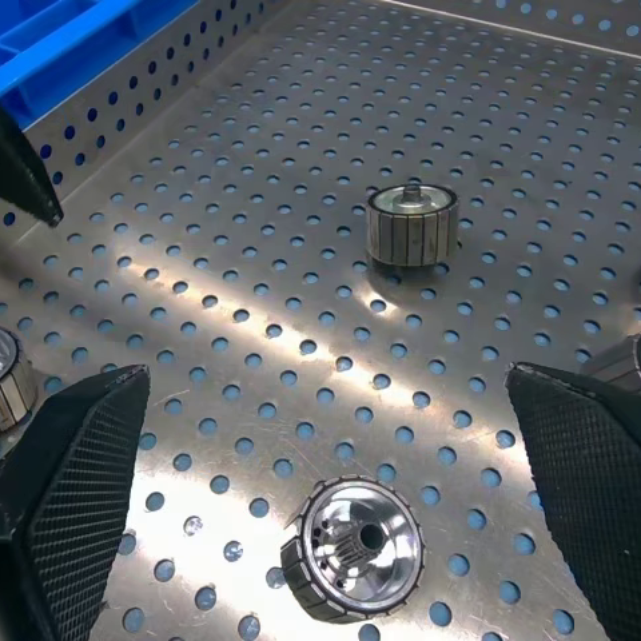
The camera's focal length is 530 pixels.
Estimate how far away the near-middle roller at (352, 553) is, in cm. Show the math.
Actual size ≈ 3.7 cm
Endpoints: (295, 524), (414, 585)
Size in pixels = √((414 - 295)² + (585 - 524)²) = 134 px
Depth = focal length × actual size / size in pixels = 530 × 3.7 / 134 = 14.6 cm
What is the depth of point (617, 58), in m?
0.34
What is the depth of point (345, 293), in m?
0.24
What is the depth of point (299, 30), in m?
0.37
